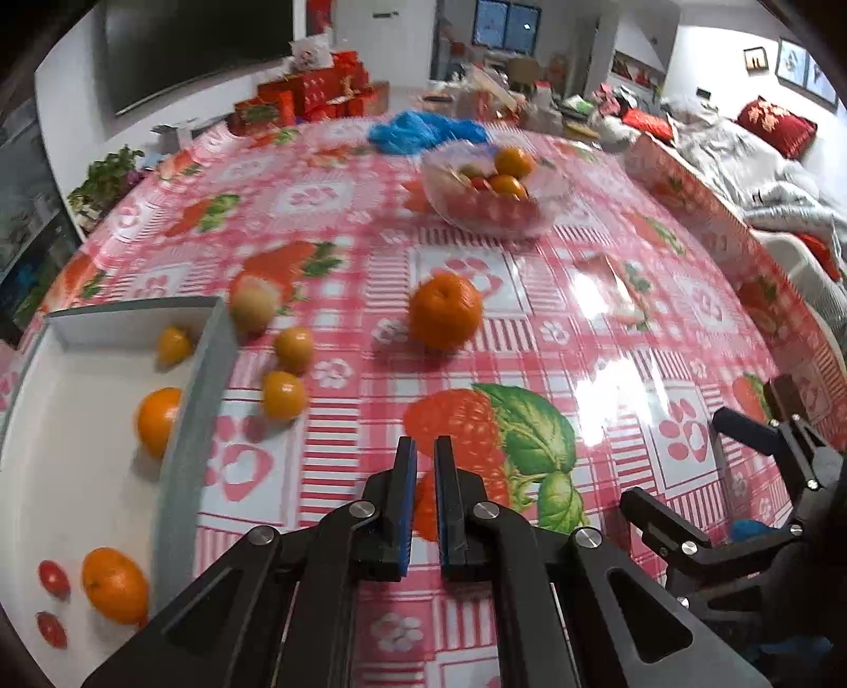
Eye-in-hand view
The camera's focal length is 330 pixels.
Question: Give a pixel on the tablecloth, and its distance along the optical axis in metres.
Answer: (530, 318), 0.197 metres

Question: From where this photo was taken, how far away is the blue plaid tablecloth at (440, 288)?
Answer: I can't find the blue plaid tablecloth in this picture.

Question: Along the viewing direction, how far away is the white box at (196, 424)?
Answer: Roughly 0.121 metres from the viewpoint.

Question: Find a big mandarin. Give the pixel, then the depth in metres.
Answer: (446, 311), 0.158 metres

